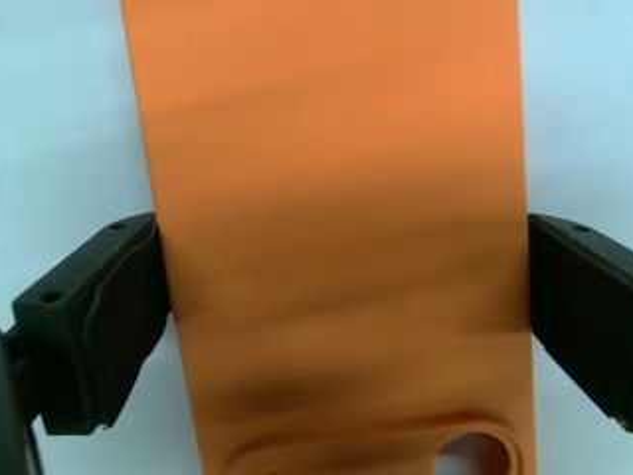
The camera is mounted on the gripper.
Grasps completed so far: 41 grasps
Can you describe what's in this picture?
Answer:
A flat orange object with a rounded hole near the bottom edge of the view sits between two black gripper fingers, over a pale surface.
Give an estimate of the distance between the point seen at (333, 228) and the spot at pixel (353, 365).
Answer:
about 2.8 centimetres
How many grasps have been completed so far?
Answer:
41 grasps have been completed so far.
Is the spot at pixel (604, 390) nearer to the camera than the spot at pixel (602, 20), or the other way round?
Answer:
the spot at pixel (604, 390)
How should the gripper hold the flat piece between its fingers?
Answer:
Gently, by its two side edges.
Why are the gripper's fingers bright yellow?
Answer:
They aren't yellow; the gripper's fingers are black.
